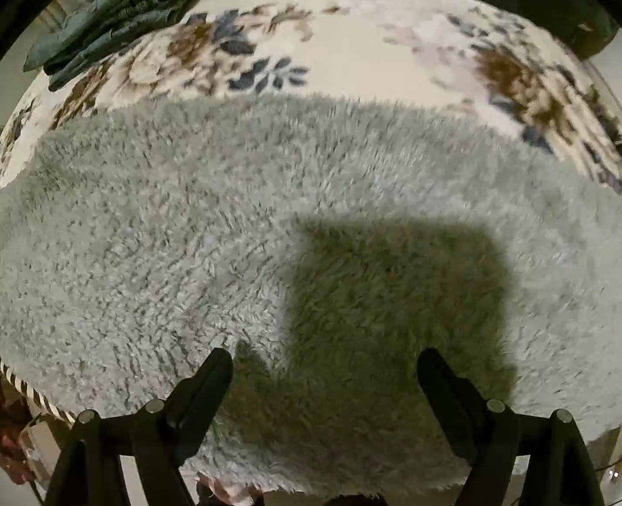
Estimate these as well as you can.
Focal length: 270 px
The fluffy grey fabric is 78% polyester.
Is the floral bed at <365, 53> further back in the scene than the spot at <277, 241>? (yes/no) yes
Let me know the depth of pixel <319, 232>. It's roughly 128 mm from the lens.
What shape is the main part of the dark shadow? The main part of the shadow is roughly rectangular.
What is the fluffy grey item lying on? It is lying on a cream-coloured surface with a floral pattern, which looks like a bed.
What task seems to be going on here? The gripper seems to be getting ready to handle or fold the fluffy fabric.
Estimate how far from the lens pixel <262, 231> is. Maybe 129 mm.
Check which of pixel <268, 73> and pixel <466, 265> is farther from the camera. pixel <268, 73>
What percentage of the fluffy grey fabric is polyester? The fluffy grey fabric is 78% polyester.
